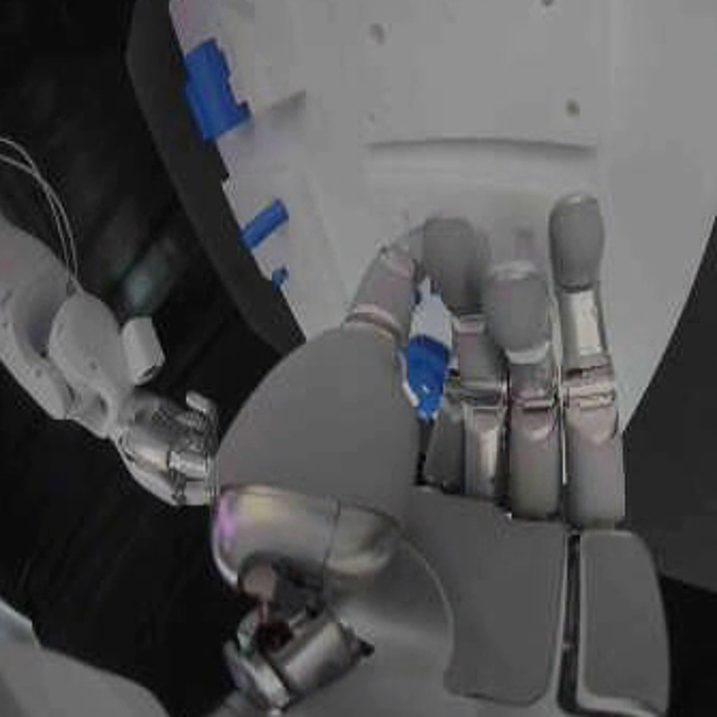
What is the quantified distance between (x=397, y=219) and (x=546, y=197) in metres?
0.08

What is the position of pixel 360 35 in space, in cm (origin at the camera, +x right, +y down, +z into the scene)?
(-0.4, -11.1, 9.4)

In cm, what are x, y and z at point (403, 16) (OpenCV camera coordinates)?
(1.2, -10.4, 7.8)

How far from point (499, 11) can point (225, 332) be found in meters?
1.53

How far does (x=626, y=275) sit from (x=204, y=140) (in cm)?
39.1

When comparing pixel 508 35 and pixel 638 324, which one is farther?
pixel 638 324

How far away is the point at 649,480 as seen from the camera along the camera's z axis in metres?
0.14

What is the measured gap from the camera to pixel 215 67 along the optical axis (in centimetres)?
15.2

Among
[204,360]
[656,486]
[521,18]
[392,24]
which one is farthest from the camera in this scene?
[204,360]

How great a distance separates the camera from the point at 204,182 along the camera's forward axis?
349 millimetres

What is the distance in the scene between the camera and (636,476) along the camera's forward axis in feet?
0.48

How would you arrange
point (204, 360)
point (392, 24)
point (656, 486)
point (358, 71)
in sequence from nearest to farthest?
point (392, 24) < point (358, 71) < point (656, 486) < point (204, 360)

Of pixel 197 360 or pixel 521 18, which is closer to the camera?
pixel 521 18

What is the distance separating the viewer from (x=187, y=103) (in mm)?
253

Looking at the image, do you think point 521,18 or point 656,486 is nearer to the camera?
point 521,18

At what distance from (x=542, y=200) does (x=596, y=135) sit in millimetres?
30

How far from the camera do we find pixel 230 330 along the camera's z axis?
139.3 centimetres

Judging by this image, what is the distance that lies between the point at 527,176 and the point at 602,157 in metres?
0.03

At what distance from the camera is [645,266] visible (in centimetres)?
7.5

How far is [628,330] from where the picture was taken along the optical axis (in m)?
0.10

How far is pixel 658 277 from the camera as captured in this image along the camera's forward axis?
0.239 feet

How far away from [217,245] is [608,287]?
553 millimetres

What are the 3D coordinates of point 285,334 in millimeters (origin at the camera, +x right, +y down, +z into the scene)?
(-127, -32, 500)
